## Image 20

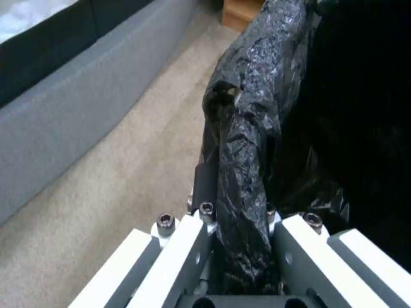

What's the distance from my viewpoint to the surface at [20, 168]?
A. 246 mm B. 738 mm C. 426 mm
C
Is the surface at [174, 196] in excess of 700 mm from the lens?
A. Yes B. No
B
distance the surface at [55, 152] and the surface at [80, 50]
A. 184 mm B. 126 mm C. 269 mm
A
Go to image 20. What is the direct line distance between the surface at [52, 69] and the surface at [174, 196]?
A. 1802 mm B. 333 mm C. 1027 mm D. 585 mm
B
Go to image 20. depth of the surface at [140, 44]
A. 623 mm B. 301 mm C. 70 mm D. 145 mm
A
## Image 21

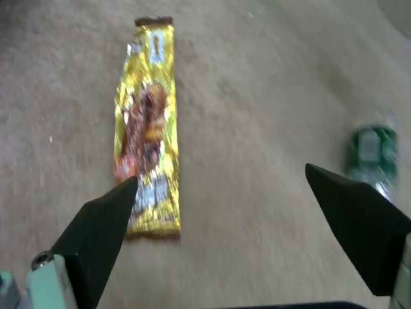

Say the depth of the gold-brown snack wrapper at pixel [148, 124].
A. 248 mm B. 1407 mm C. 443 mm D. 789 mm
A
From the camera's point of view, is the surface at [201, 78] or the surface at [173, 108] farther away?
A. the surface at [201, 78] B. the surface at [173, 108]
A
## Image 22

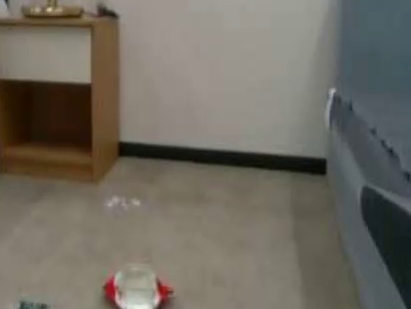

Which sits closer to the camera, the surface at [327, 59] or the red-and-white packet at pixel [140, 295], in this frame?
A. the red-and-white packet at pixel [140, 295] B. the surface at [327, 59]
A
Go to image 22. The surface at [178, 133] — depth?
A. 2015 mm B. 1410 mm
A
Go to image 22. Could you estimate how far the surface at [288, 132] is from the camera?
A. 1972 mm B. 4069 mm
A
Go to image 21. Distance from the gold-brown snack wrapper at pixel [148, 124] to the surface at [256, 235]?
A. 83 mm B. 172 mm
B
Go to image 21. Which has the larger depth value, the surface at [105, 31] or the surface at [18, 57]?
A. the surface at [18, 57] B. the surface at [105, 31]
B
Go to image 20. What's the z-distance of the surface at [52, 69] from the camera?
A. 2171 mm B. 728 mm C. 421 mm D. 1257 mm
C
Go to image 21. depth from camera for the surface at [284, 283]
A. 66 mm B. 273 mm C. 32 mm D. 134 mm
B
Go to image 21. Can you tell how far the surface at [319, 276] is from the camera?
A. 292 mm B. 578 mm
A
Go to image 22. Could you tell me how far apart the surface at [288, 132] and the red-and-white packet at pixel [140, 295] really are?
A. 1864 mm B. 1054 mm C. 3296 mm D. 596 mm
B
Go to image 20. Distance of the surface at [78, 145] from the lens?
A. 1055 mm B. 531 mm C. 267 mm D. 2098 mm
B
